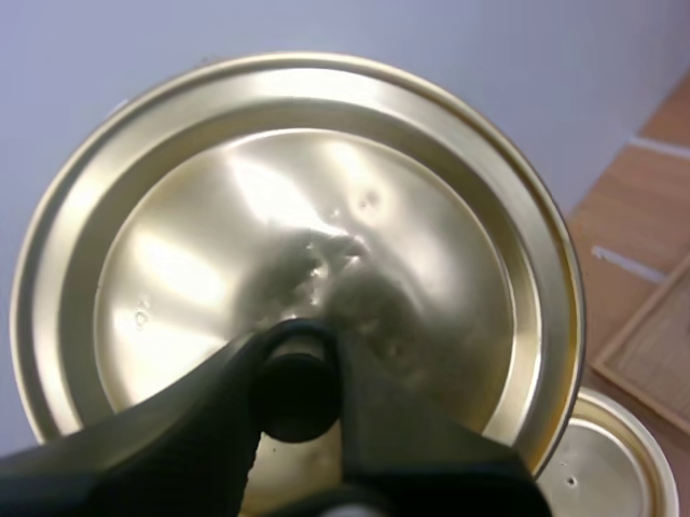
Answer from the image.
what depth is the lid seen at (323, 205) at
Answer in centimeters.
Maybe 14.2 cm.
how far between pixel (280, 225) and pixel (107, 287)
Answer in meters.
Close to 0.063 m.
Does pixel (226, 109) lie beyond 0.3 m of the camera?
no
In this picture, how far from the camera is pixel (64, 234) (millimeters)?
Around 133 mm.
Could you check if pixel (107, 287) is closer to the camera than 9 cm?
no
